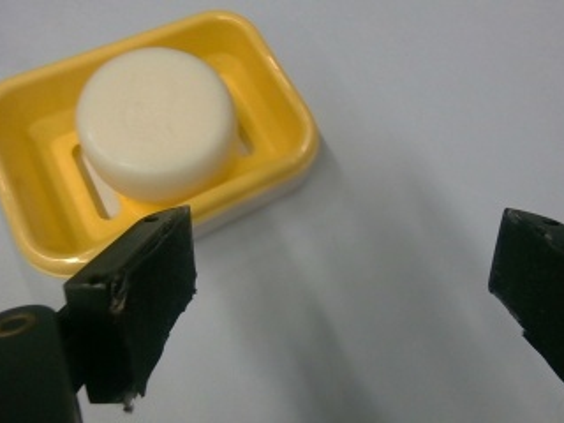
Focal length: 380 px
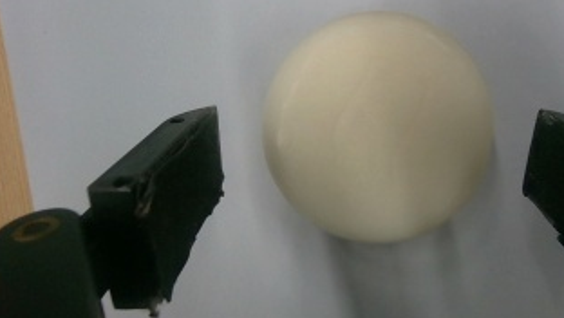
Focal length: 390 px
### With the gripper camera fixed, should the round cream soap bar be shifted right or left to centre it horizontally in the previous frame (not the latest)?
right

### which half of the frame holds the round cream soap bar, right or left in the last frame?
right

